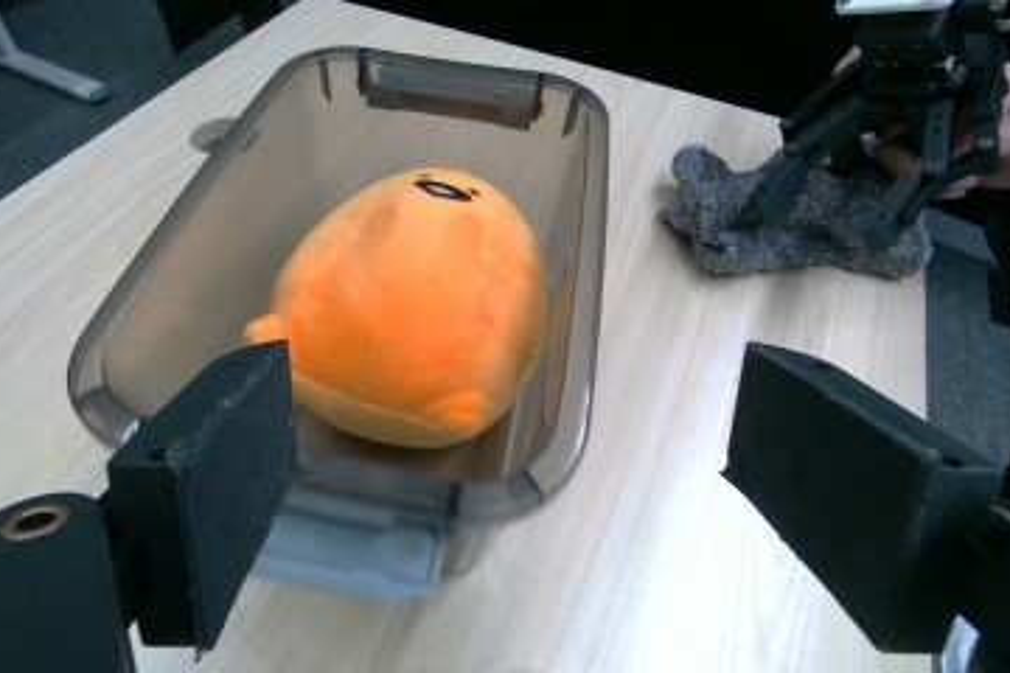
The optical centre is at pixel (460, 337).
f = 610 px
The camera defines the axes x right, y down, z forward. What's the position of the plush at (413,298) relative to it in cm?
(-1.9, -1.5, 24.6)
